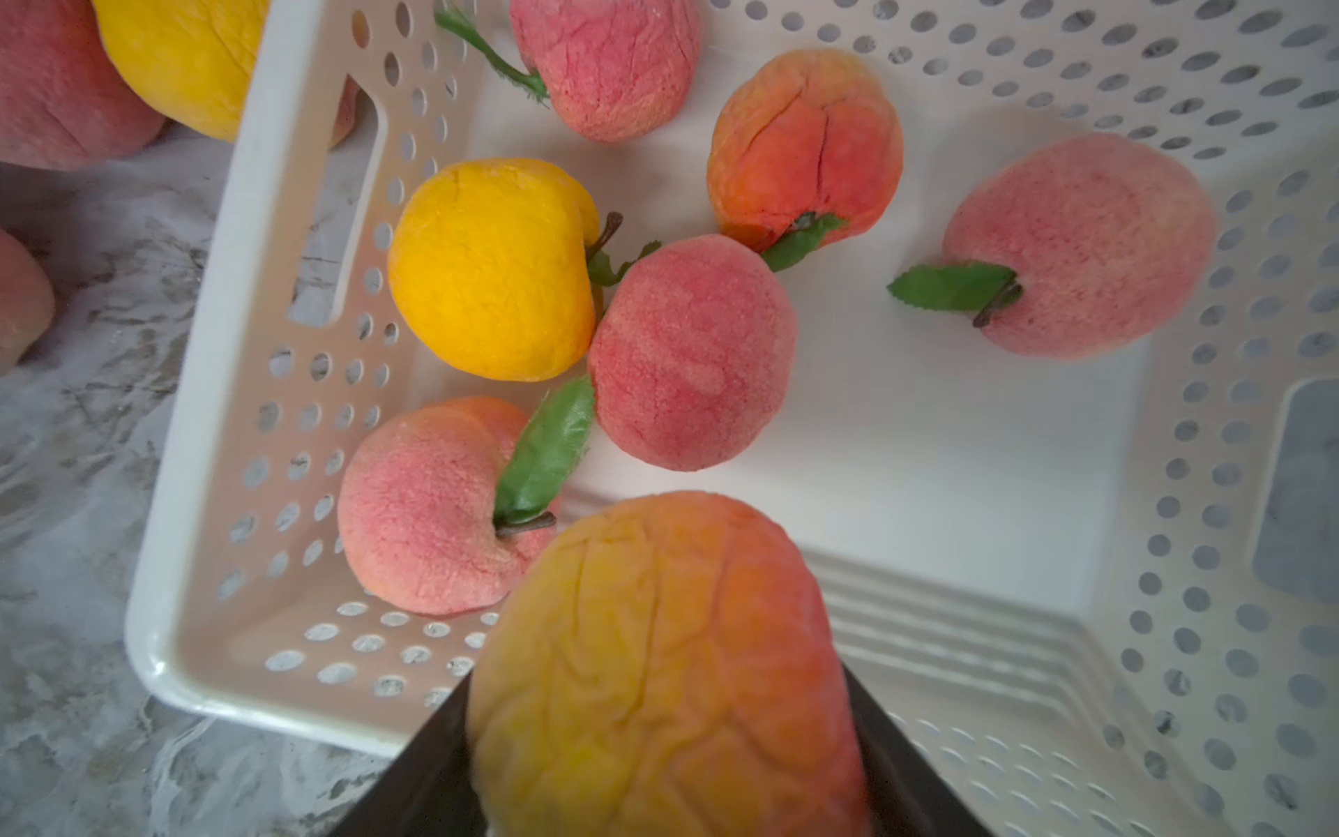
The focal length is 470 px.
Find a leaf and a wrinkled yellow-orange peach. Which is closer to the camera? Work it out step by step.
Leaf: at (551, 446), depth ≈ 14.3 cm
Wrinkled yellow-orange peach: at (657, 713), depth ≈ 6.3 cm
Depths: 6.3 < 14.3
Closer: wrinkled yellow-orange peach
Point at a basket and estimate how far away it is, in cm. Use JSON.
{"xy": [1062, 533], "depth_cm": 21.0}
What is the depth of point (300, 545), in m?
0.154
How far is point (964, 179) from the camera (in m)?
0.205
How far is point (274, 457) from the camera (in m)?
0.135
